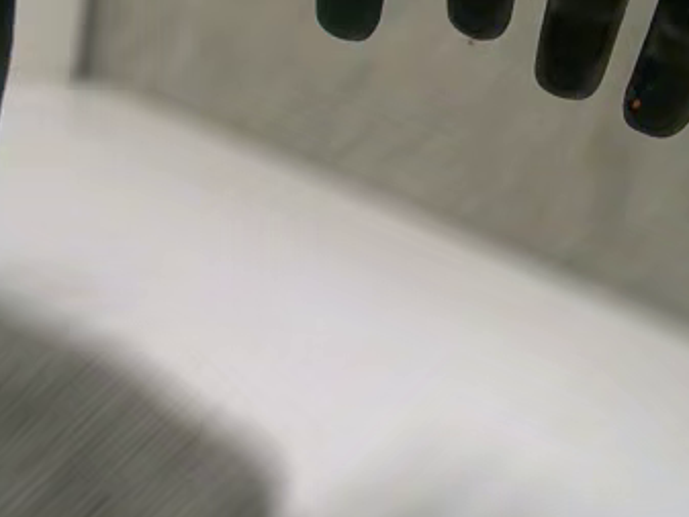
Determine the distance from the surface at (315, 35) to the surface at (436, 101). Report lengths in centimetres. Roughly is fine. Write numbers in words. Fourteen centimetres.
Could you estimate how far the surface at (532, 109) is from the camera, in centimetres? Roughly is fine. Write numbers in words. Sixty-six centimetres.
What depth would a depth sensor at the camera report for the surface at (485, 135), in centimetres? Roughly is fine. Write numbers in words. Sixty-nine centimetres.
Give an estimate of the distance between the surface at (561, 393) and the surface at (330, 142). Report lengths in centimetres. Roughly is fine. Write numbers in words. Thirty-seven centimetres.
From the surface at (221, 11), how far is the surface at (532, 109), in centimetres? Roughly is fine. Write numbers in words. Thirty-four centimetres.
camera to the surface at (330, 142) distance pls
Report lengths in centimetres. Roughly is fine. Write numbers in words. Seventy-seven centimetres.
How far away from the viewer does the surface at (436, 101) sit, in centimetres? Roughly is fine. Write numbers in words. Seventy centimetres.
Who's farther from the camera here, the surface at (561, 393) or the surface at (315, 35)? The surface at (315, 35).
